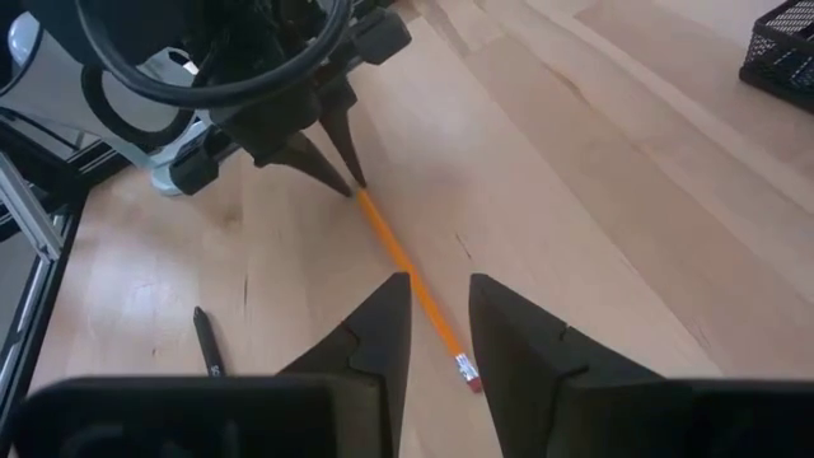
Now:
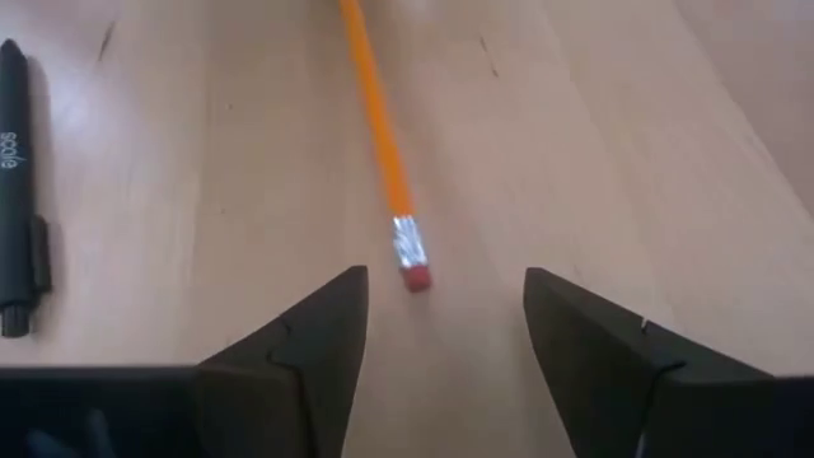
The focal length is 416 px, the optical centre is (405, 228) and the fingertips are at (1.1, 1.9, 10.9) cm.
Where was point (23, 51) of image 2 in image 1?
[203, 310]
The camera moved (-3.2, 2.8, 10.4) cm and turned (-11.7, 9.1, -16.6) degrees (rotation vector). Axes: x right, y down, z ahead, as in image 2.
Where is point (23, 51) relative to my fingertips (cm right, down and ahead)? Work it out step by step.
Match in image 1: (203, 310)
Lens distortion: small
Without the rotation = (203, 310) rotated by (11.7, -9.1, 16.6) degrees = (111, 152)
Parallax in y = 152 - 51 = 101 px
Pixels from centre = 152 - 228 = -76 px
Depth = (focal length * move down - pixels from centre * move ahead) / parallax = (416 * 2.8 - (-76) * 10.4) / 101 = (1164.8 - (-790.4)) / 101 = 1955.2 / 101 = 19.4 cm
Right of the camera ≈ -18.0 cm
Down from the camera ≈ -8.3 cm
From the fingertips = (right, down, depth) - fingertips = (-18.0, -8.3, 19.4) - (1.1, 1.9, 10.9) = (-19.1, -10.2, 8.5) cm
Would closing now pinch that exact spot? no
